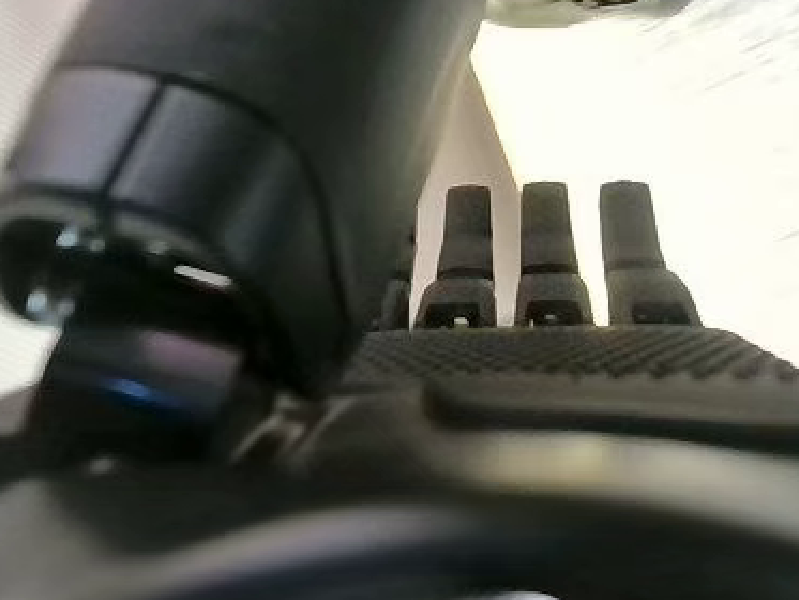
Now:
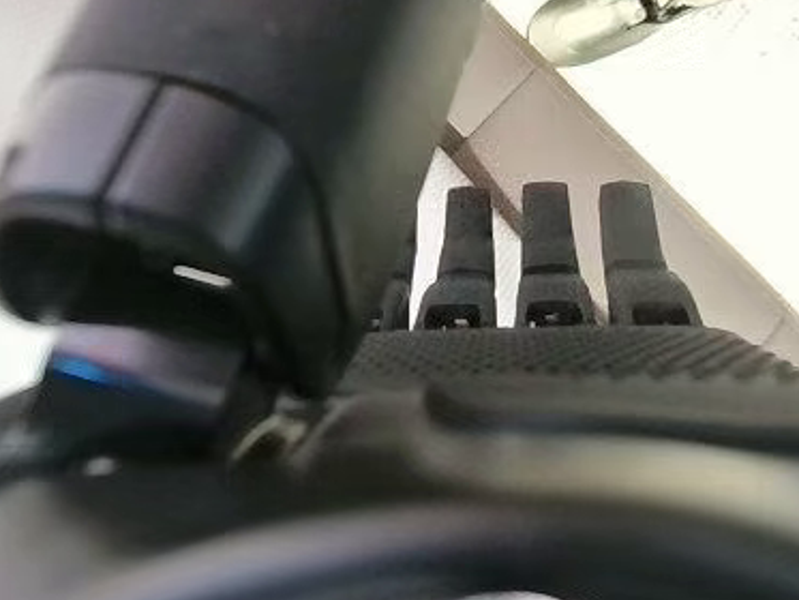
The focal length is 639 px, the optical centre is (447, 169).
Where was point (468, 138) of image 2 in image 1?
out of view
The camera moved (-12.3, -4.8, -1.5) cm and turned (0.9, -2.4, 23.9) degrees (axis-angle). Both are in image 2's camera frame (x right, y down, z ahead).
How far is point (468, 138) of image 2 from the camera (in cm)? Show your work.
Match in image 1: out of view, so can't triangulate
Estimated depth ~ 46.3 cm
